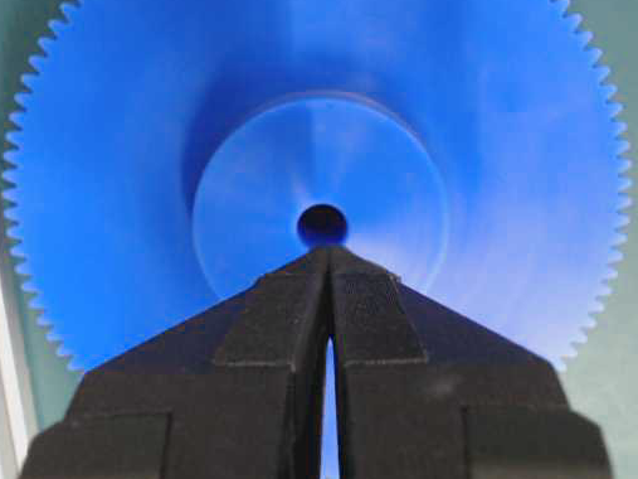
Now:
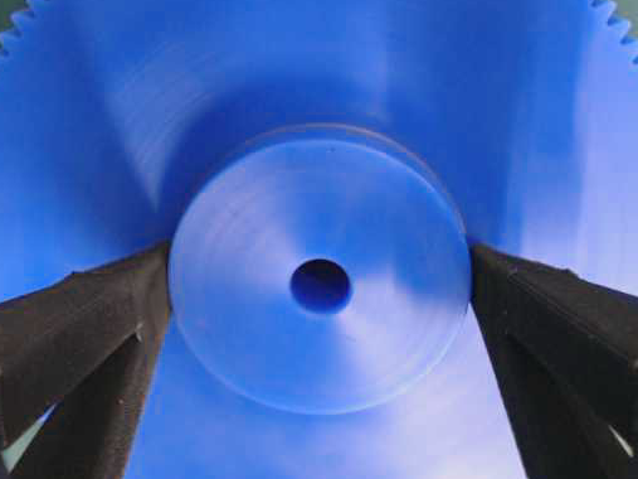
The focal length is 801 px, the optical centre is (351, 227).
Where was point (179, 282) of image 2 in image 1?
[202, 217]
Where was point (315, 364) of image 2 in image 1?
hidden
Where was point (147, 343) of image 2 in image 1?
on the gripper
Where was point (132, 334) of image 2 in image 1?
on the gripper
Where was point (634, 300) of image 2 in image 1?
on the gripper
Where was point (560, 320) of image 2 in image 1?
on the gripper
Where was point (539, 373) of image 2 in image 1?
on the gripper
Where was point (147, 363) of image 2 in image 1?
on the gripper
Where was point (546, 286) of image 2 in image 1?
on the gripper
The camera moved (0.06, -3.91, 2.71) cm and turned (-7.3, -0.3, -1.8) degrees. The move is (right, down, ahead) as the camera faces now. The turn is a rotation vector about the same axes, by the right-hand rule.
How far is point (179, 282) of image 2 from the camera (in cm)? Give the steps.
Same point in image 1: (202, 217)
Lens distortion: small
Corrected for the turn = (202, 217) rotated by (7.3, 0.3, 1.8) degrees = (207, 110)
Shift in y = 110 - 282 = -172 px
Pixels from centre = 110 - 227 = -117 px
Depth = (focal length · move down - pixels from centre · move ahead) / shift = (801 · (-3.91) - (-117) · 2.71) / (-172) = (-3131.91 - (-317.07)) / (-172) = -2814.84 / (-172) = 16.4 cm
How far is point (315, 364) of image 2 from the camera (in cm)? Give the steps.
Same point in image 1: hidden, so can't triangulate
Depth by eye ≈ 17.0 cm
